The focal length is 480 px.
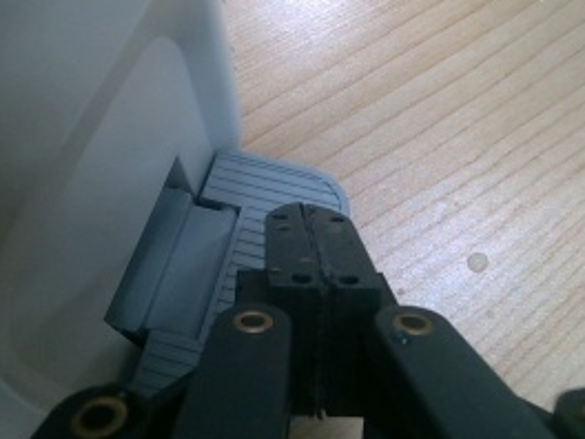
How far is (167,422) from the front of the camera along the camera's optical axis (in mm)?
60

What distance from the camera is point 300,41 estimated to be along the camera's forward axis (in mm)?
176

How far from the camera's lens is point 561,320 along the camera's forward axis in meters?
0.12

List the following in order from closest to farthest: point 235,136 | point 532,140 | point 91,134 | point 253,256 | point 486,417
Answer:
point 486,417 < point 91,134 < point 253,256 < point 235,136 < point 532,140

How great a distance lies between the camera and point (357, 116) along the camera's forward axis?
15.7cm

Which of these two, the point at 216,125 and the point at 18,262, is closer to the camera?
the point at 18,262

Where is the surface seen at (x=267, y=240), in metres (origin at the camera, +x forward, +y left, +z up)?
(0.092, 0.005, -0.004)

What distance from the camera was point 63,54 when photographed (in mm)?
61

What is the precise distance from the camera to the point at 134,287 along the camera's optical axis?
10.3 cm

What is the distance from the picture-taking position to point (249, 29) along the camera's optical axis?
0.18m

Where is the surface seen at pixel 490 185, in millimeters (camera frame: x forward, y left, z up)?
(142, -56, 10)

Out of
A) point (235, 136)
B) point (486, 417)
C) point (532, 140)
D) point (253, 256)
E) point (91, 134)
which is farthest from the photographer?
point (532, 140)

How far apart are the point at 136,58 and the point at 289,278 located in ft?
0.15

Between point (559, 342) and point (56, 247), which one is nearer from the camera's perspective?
point (56, 247)

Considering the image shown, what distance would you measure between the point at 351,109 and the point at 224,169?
56 millimetres

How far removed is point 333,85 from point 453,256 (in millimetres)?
70

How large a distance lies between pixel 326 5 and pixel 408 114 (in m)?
0.06

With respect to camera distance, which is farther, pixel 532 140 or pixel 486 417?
pixel 532 140

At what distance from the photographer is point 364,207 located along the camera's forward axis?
0.461ft

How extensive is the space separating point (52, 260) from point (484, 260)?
0.10 m

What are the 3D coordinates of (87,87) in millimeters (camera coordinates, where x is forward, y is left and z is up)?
(69, 30, 19)

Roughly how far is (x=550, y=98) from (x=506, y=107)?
1.4cm

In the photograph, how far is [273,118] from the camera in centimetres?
15.9
